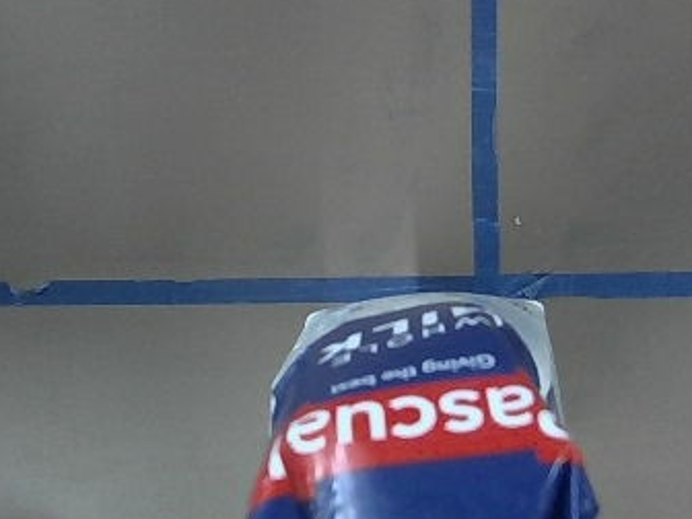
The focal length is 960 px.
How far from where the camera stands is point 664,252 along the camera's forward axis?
375 millimetres

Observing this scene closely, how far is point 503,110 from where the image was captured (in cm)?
37.4

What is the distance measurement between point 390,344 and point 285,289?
8.53 inches

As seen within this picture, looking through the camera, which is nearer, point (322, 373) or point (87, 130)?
point (322, 373)

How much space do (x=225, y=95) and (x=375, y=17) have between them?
6.5 cm

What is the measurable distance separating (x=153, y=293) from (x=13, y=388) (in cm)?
7.0

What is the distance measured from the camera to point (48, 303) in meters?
0.39

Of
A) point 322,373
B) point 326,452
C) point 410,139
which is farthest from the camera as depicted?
point 410,139

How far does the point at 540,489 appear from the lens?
13.7 centimetres

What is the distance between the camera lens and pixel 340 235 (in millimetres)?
379

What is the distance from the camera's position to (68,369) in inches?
15.22

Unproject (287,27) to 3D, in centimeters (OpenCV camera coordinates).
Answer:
(-2.3, -8.9, 37.5)

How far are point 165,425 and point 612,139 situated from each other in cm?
21.0

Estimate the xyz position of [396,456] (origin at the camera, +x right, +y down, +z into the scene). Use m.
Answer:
(0.008, 0.030, 0.142)

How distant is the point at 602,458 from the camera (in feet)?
1.25

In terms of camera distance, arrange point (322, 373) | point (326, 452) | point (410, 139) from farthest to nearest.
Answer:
point (410, 139)
point (322, 373)
point (326, 452)

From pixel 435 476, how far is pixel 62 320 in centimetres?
27.7

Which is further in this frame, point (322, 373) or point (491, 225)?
point (491, 225)

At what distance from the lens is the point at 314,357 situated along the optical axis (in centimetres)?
17.8

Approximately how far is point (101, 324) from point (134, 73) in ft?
0.33

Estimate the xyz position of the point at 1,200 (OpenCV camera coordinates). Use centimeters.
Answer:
(-13.6, -2.3, 38.3)

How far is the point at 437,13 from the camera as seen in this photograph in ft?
1.22

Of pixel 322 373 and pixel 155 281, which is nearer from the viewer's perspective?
pixel 322 373
